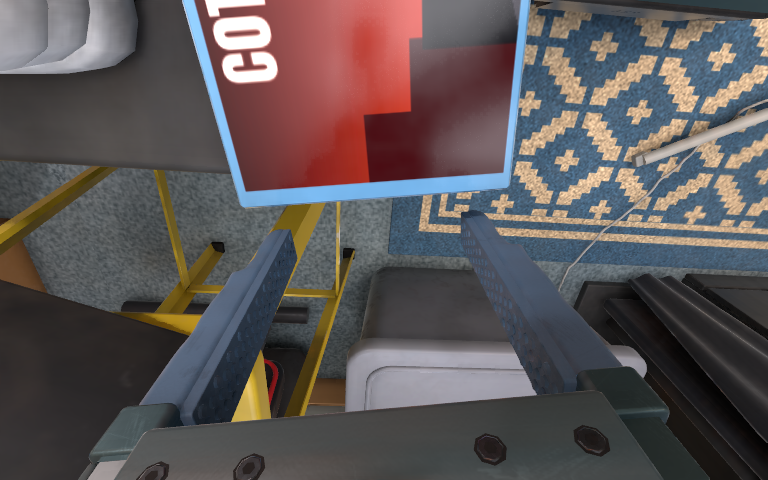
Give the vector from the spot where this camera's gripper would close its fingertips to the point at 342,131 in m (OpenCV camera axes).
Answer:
(-0.010, -0.034, -0.053)

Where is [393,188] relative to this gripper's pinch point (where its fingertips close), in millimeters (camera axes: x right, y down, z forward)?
(7, -17, -43)

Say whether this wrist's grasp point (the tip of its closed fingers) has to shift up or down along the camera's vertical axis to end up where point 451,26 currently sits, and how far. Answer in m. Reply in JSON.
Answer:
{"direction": "up", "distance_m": 0.061}

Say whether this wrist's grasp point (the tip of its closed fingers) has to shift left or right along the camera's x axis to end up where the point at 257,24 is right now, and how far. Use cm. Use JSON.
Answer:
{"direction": "left", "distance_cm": 3.3}

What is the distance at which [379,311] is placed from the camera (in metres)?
0.763

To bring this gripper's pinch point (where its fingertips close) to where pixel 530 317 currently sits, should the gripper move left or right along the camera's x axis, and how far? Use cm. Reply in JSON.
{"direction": "right", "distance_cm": 4.3}

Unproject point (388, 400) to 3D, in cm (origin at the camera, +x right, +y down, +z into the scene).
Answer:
(0.9, 32.1, 68.9)

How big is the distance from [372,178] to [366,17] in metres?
0.048

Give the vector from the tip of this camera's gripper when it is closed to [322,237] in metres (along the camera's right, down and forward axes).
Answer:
(-0.161, -0.005, 0.751)

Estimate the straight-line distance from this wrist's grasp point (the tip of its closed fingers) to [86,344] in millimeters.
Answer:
166

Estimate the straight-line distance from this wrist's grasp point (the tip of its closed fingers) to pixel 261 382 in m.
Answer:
0.170

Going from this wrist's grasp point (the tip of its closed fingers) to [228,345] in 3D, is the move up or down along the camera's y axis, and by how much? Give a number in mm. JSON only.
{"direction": "down", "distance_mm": 31}

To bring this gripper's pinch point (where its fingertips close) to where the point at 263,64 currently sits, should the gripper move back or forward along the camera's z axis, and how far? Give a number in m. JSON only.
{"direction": "back", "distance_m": 0.063}

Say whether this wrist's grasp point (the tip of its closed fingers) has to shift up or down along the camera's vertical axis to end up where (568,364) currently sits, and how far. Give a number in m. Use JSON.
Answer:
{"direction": "down", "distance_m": 0.030}

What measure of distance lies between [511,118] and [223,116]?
9.4 centimetres

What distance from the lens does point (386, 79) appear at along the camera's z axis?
0.108 metres

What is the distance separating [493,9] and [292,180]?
8.2cm

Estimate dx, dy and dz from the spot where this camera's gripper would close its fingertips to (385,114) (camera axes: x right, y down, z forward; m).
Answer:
(0.004, -0.039, -0.055)

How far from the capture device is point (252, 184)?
12.2cm

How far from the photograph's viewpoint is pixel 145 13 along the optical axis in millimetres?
143
